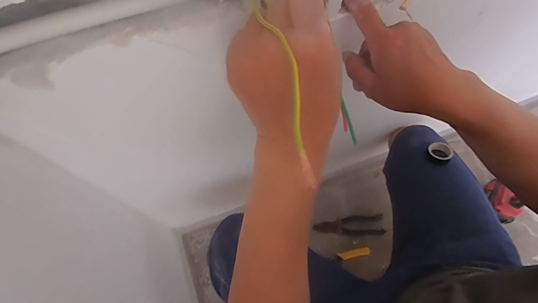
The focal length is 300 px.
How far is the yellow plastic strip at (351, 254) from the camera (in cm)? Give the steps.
Opposite edges: (338, 257), (370, 249)
Actual size ≈ 9.0 cm
Apparent size = √((370 - 338)² + (257 - 249)²) = 33 px
Depth = focal length × actual size / apparent size = 300 × 9.0 / 33 = 81.8 cm
